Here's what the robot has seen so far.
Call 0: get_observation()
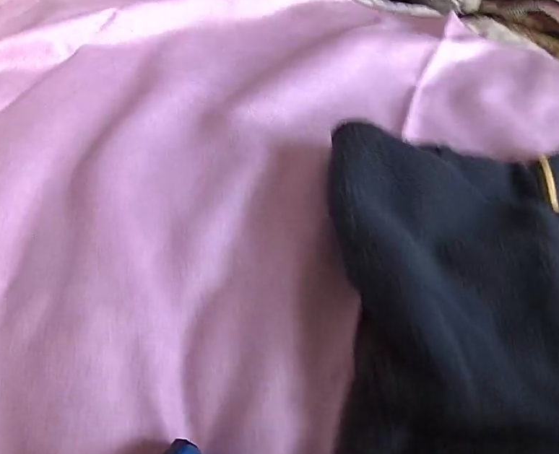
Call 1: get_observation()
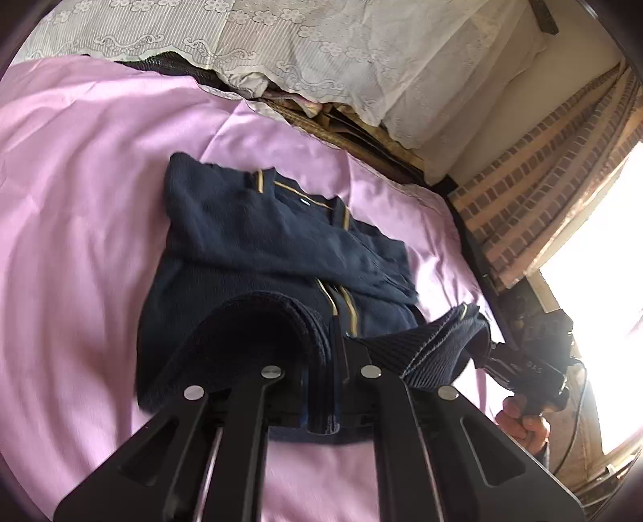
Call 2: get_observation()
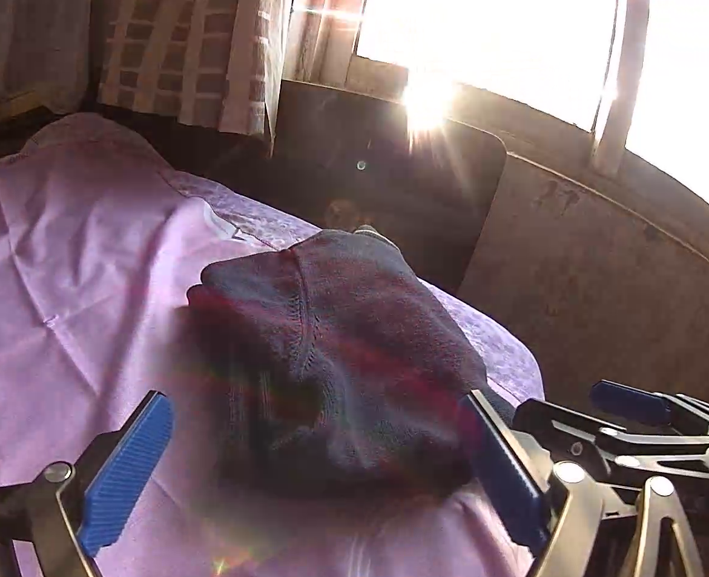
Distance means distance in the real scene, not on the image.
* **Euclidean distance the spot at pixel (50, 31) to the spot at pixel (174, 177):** 47.2 cm.
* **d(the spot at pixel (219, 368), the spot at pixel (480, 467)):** 18.3 cm.
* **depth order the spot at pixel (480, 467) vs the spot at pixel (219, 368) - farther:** The spot at pixel (219, 368).
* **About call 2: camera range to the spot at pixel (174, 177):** 45.0 cm.
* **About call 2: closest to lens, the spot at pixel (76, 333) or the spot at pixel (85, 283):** The spot at pixel (76, 333).
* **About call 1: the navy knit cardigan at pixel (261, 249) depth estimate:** 20.9 cm.
